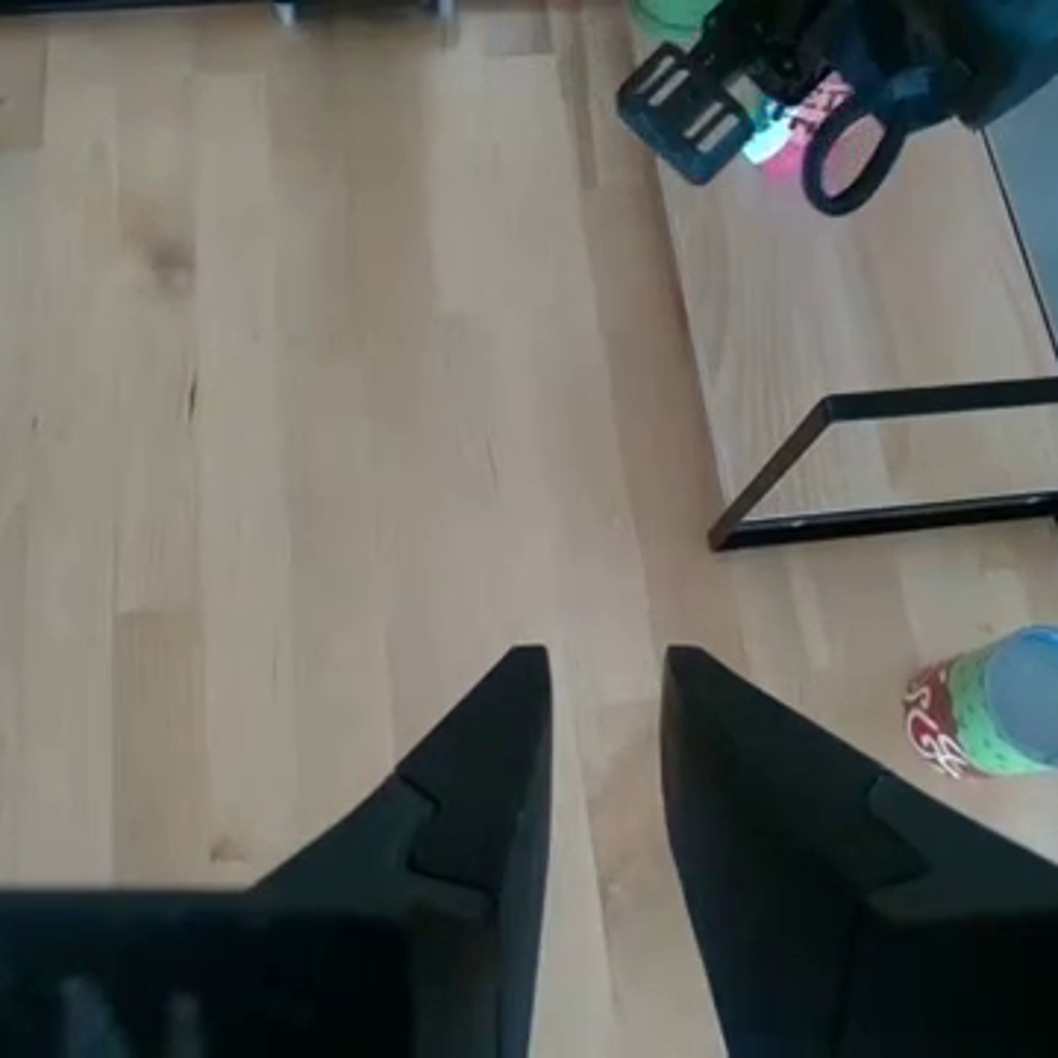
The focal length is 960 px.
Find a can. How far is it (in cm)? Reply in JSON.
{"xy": [1015, 709], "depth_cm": 42.4}
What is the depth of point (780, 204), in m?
0.550
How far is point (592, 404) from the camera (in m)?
0.553
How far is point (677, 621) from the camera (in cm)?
51.4
